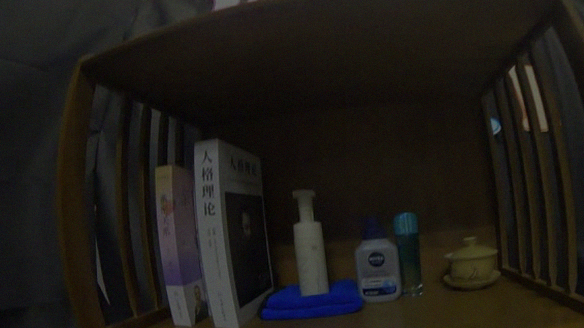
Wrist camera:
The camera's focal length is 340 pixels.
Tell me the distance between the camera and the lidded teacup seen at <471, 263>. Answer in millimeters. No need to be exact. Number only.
397
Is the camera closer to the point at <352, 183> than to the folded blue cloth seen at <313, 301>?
no
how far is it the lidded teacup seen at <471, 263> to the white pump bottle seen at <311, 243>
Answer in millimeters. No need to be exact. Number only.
231
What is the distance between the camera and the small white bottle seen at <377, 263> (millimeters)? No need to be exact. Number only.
428
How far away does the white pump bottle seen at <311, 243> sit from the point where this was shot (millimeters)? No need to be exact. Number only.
473
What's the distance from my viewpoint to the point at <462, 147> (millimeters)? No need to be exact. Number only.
544
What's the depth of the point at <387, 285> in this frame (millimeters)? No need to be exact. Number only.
418
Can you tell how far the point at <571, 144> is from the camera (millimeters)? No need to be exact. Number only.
871
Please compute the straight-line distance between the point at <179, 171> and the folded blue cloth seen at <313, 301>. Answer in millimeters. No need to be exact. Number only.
265
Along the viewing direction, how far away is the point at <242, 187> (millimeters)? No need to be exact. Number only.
481
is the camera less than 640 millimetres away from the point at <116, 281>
no
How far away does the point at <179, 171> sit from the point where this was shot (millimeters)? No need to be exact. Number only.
449
